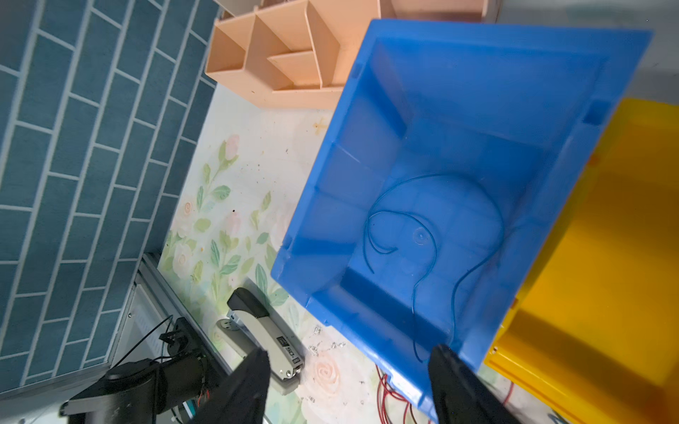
The spot at 461,284 sits 22.9 cm from the camera.
The spot at 501,230 and the spot at 544,216 are 11.2 cm apart.
From the lens, the spot at 240,309 is about 33.4 cm away.
Relative to the camera, the spot at 419,108 sits at a depth of 23.5 cm.
From where the picture was taken, the spot at 501,230 is about 21.8 cm away.
The distance of the spot at 461,284 from the spot at 419,108 is about 16.5 cm.
The spot at 73,144 has a depth from the camera of 39.2 cm.
The spot at 155,35 sits 41.7 cm from the camera.
